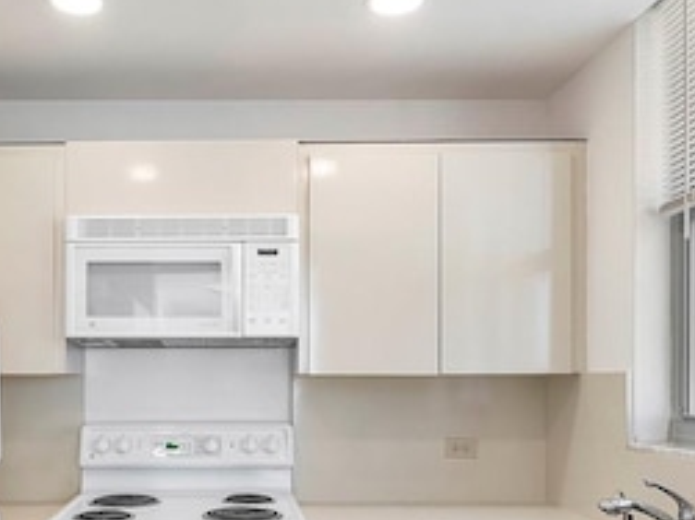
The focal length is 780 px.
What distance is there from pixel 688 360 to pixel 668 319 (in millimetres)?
132

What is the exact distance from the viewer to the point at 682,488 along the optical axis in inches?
83.0

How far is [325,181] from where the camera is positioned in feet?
8.81

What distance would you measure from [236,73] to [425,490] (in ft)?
5.35

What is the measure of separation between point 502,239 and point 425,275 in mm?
279

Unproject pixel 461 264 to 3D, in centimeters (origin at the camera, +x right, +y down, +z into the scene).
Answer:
(35, 3, 270)

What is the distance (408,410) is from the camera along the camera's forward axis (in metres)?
2.92

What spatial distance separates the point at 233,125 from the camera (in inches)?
116

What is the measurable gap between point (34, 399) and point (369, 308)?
4.19 ft

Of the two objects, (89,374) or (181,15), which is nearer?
(181,15)

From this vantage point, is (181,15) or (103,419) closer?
(181,15)

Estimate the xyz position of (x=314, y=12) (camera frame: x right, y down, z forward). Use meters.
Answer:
(-0.11, -0.67, 2.30)

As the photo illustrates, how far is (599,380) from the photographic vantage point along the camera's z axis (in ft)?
8.59

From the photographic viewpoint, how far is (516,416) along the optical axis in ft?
9.76

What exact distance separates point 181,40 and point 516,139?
1252 millimetres

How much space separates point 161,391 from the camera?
2800mm

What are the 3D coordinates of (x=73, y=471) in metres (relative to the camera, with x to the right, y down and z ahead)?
(-1.02, 0.79, 2.70)

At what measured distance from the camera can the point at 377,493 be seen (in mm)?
2854

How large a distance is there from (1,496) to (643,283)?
2278 mm

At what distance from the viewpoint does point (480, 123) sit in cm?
312
